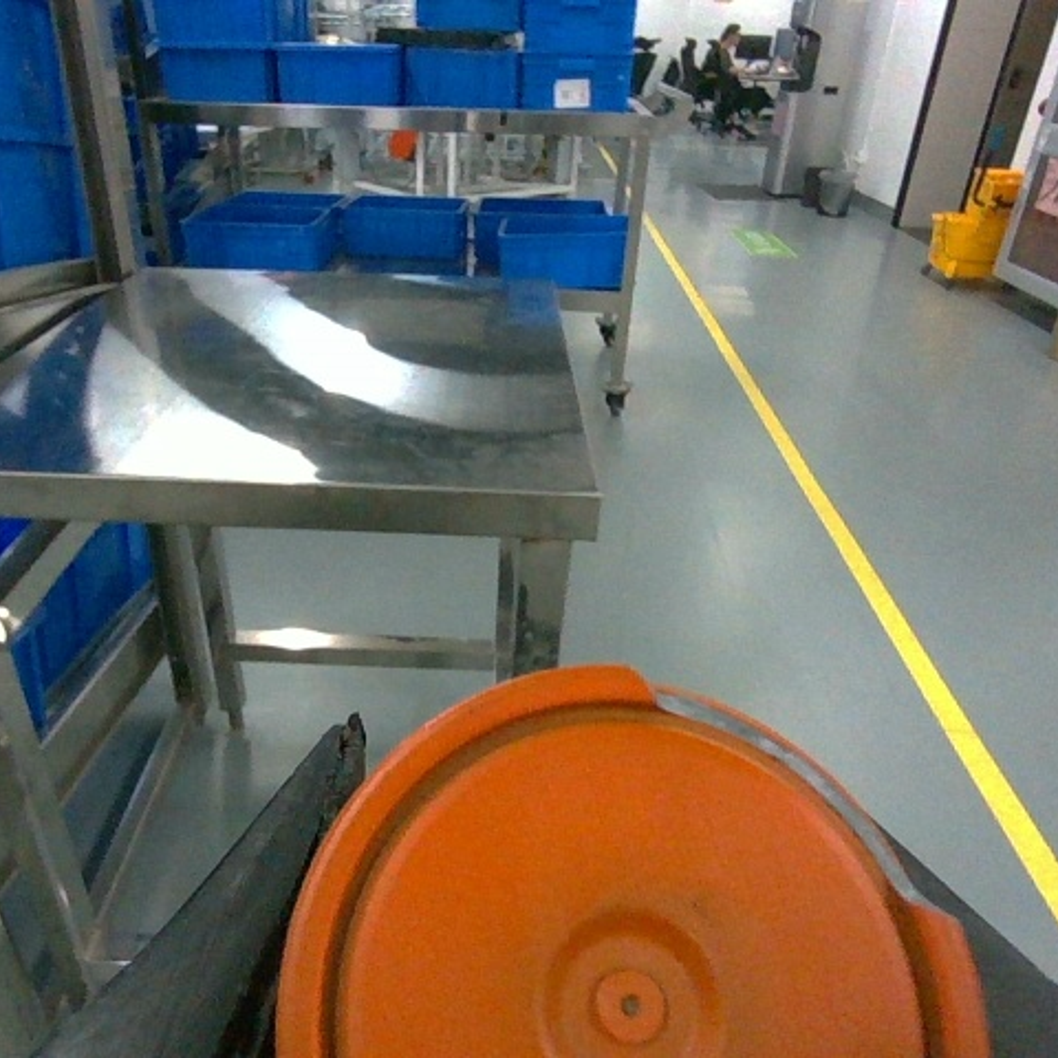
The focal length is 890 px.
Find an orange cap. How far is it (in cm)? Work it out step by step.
Location: (613, 882)
Opposite edges: (314, 860), (898, 860)
Size in pixels = 898 - 314 = 584 px
Real size ≈ 4.4 cm
Depth = focal length × real size / size in pixels = 890 × 4.4 / 584 = 6.7 cm
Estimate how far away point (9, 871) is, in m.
0.88
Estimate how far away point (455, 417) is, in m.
0.76
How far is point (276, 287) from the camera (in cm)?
110.5
